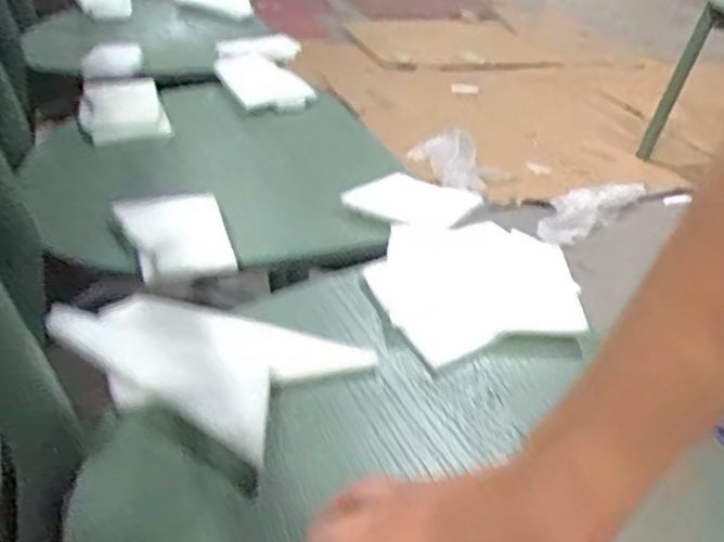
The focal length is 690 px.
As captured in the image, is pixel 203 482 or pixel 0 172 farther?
pixel 0 172

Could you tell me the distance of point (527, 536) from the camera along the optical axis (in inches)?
11.24

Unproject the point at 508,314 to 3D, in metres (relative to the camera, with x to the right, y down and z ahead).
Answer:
(0.118, 0.035, 0.555)

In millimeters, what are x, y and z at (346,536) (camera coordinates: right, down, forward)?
(-7, 125, 327)

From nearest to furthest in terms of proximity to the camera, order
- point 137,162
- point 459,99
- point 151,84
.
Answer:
point 137,162 < point 151,84 < point 459,99

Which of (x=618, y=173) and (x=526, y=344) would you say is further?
(x=618, y=173)

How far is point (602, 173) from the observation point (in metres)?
2.094

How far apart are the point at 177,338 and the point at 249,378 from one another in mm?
62

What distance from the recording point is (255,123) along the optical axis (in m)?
0.891

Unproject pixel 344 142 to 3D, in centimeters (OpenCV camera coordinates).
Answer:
(-2.6, -18.8, 101.3)

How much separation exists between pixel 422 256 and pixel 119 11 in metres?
1.183

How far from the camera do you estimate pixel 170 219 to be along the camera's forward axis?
68.9 cm

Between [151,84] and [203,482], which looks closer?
[203,482]

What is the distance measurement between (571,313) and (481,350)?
8.4 centimetres

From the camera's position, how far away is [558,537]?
0.284 metres

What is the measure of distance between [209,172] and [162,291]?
1.230ft

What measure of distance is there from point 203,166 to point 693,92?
6.137ft

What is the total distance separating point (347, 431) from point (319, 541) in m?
0.143

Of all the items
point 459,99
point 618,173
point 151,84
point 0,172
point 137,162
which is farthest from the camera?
point 459,99

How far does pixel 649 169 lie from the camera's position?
7.029 ft

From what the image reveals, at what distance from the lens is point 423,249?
61.2 cm

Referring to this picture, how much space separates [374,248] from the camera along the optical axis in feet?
2.039

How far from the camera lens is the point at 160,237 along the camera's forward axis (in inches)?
27.45
